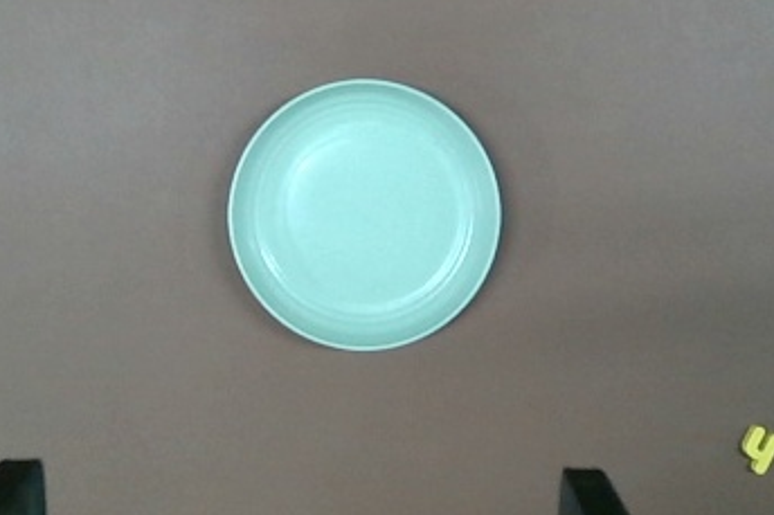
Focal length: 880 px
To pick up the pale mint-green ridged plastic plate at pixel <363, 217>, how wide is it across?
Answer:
The pale mint-green ridged plastic plate at pixel <363, 217> has a width of 200 millimetres.
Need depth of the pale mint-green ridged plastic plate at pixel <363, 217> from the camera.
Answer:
In this image, the depth of the pale mint-green ridged plastic plate at pixel <363, 217> is roughly 664 millimetres.
